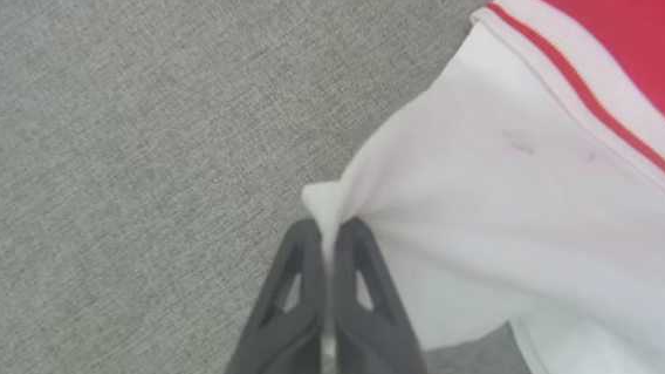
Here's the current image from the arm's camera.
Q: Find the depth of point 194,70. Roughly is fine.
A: Looks like 20 centimeters.
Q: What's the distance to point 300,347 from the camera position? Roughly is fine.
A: 8 centimeters.
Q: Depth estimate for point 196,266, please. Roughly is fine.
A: Close to 18 centimeters.
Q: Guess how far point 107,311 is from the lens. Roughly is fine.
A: About 18 centimeters from the camera.
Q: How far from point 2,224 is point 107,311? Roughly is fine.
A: Around 5 centimeters.
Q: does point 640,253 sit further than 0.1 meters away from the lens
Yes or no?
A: Yes
